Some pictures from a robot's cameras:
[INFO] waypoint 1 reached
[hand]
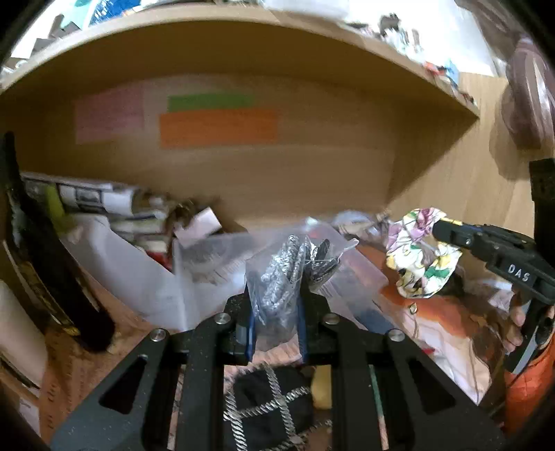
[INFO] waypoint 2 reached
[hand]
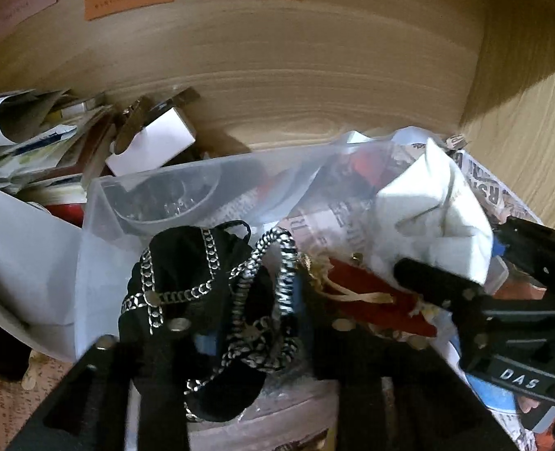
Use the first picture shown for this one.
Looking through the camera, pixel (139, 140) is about 281 mm away.
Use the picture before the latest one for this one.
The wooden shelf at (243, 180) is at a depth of 379 mm.
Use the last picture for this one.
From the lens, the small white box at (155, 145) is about 169 mm away.
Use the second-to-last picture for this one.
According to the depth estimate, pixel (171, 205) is 306 mm from the camera.
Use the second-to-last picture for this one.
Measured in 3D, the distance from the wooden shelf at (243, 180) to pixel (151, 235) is 191 mm.
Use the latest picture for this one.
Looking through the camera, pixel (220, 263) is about 153 mm away.
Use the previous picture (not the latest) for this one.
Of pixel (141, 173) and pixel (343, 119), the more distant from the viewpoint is pixel (343, 119).
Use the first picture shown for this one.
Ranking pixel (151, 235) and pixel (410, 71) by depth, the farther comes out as pixel (151, 235).
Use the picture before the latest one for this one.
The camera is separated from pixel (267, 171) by 386 mm.
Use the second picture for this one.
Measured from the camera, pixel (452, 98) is 291 mm away.
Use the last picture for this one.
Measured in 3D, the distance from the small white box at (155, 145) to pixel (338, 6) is 225 mm.
